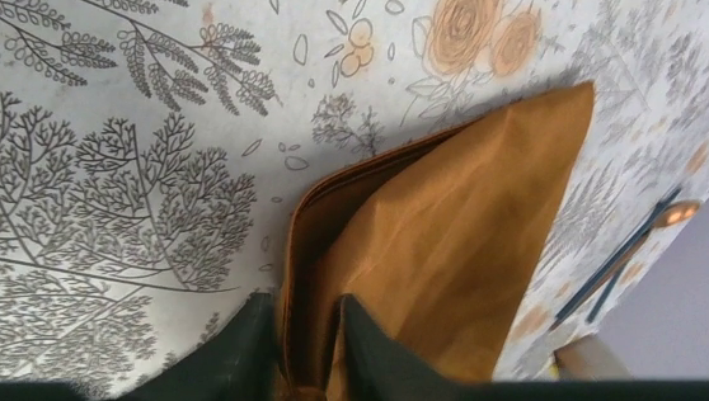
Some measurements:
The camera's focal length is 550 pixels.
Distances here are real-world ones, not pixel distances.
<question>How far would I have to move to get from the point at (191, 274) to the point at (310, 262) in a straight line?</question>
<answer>48mm</answer>
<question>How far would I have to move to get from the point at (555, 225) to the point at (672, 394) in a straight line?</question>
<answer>388mm</answer>
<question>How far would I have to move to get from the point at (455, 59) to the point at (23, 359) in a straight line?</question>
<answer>176mm</answer>
